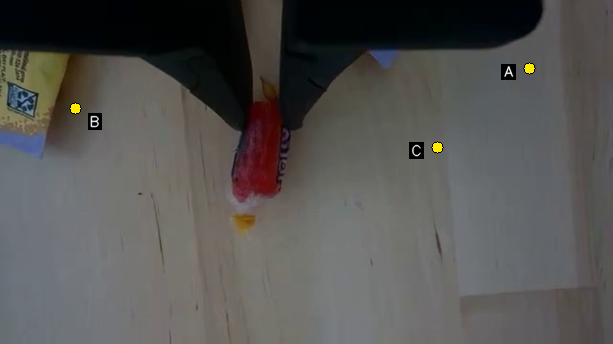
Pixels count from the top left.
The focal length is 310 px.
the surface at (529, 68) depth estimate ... 10.4 cm
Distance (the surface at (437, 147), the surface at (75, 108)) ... 13.3 cm
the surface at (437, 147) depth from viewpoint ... 10.7 cm
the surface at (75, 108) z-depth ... 11.6 cm
